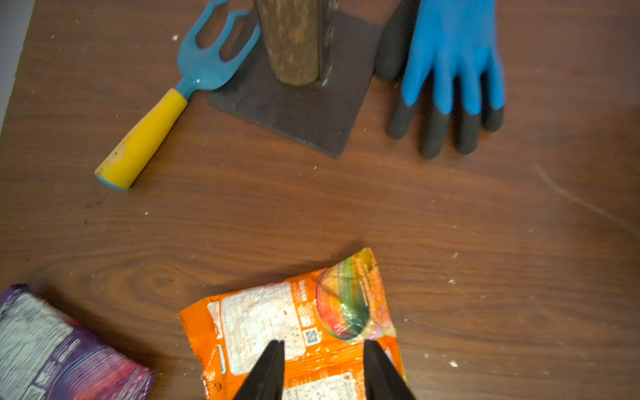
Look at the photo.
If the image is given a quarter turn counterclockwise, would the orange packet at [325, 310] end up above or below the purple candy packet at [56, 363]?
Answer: Above.
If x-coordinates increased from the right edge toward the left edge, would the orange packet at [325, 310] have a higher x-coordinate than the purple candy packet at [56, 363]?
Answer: No.
